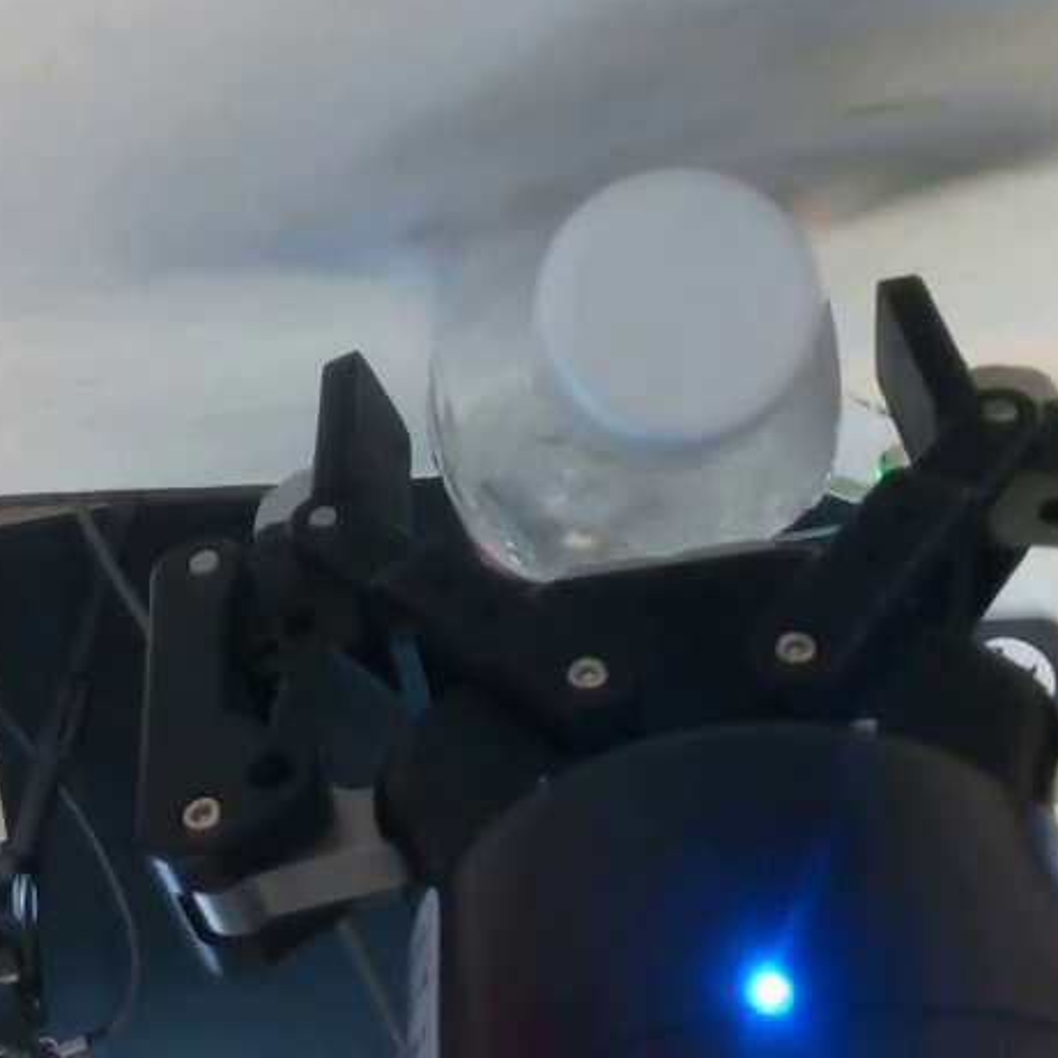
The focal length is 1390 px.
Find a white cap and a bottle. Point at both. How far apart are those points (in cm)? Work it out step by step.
White cap: pixel (679, 300), depth ≈ 17.0 cm
Bottle: pixel (638, 366), depth ≈ 17.0 cm
Difference in the image plane ≈ 0.9 cm
Depth difference = 17.0 - 17.0 = 0.0 cm
Total distance = sqrt(difference in the image plane^2 + depth difference^2) = sqrt(0.9^2 + 0.0^2) = 0.9 cm
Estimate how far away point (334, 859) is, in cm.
14.6
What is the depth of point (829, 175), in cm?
22.5
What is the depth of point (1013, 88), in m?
0.190
